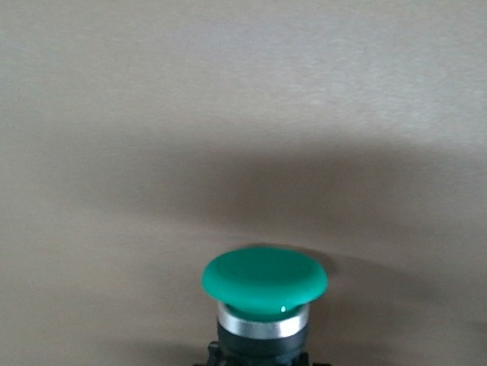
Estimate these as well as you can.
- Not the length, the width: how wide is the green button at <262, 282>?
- Somewhere near 3.7 centimeters.
